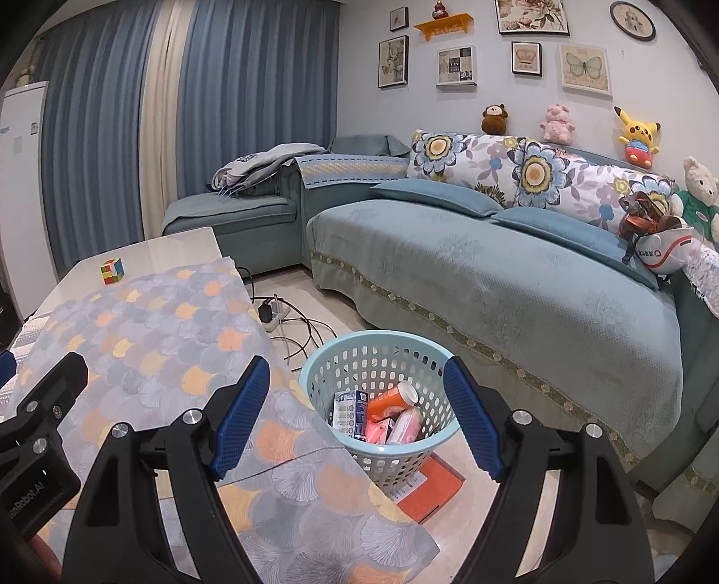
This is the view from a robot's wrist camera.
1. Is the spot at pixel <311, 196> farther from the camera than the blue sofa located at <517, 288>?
Yes.
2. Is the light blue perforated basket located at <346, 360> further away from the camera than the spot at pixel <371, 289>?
No.
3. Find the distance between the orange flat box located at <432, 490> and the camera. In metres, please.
0.451
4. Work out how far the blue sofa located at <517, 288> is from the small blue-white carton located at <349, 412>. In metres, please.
0.462
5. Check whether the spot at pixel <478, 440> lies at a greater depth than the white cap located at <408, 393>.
No.
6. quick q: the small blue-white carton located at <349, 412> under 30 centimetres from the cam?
No.
